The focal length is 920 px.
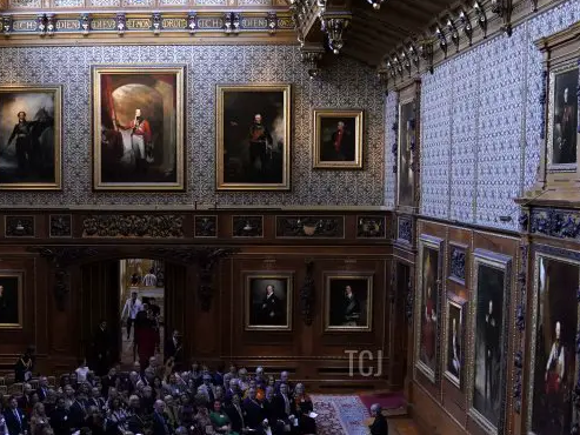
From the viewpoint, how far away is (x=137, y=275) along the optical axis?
34.6 meters

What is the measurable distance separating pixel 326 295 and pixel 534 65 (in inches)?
413

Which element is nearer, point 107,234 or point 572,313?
point 572,313

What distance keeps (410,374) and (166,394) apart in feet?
18.6

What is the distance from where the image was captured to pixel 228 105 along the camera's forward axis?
22.1m

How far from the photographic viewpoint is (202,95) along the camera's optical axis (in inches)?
869

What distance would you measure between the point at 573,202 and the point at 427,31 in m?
7.71

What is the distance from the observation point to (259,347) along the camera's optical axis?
854 inches

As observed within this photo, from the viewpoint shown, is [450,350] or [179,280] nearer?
[450,350]

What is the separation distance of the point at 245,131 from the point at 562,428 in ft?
43.0

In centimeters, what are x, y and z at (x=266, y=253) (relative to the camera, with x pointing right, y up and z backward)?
(-57, -85, -2165)

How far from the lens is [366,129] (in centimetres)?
2234

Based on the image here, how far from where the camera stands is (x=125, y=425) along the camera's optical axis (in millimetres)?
14840

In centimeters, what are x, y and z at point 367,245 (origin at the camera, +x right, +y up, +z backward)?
(176, -66, -2171)

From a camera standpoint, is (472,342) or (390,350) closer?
(472,342)

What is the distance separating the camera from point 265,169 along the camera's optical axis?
22074mm

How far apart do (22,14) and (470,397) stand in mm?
13893

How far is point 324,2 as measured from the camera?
16.2 metres

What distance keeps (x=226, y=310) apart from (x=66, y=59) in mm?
7120

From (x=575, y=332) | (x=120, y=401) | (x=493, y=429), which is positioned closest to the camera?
(x=575, y=332)

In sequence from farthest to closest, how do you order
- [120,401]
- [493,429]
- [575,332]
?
[120,401]
[493,429]
[575,332]

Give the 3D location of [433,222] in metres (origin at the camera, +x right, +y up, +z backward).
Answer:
(2.61, -0.12, -17.47)

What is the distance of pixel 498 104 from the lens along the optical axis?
13571 mm
